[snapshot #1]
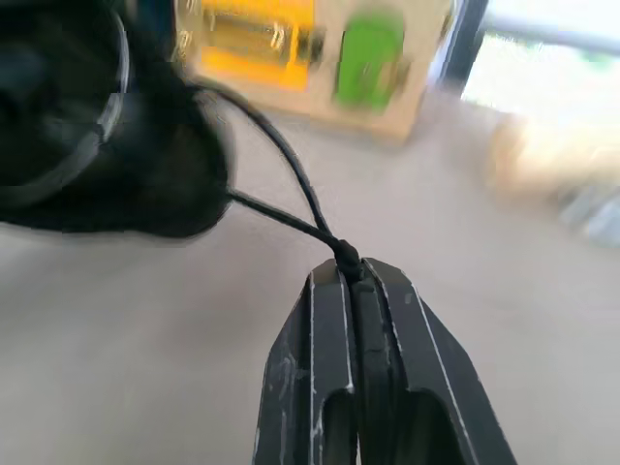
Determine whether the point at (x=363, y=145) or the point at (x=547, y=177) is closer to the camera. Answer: The point at (x=547, y=177).
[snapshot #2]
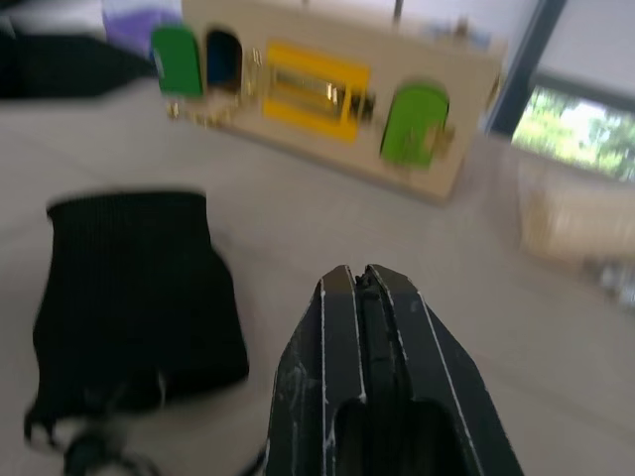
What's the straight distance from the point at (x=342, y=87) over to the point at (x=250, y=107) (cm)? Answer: Around 10.1 centimeters.
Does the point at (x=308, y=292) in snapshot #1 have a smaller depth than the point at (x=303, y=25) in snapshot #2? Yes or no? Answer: Yes.
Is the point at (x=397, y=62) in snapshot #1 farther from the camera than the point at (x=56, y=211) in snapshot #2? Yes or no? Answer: Yes.
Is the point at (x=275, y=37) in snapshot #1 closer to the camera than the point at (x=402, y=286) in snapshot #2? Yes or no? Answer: No.
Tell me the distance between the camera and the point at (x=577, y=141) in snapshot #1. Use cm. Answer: Around 26.8 centimeters.
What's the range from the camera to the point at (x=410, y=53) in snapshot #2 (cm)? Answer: Around 30.8 centimeters.
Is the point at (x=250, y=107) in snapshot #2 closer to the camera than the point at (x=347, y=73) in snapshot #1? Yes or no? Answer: No.
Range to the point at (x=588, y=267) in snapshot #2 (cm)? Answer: Around 30.9 centimeters.
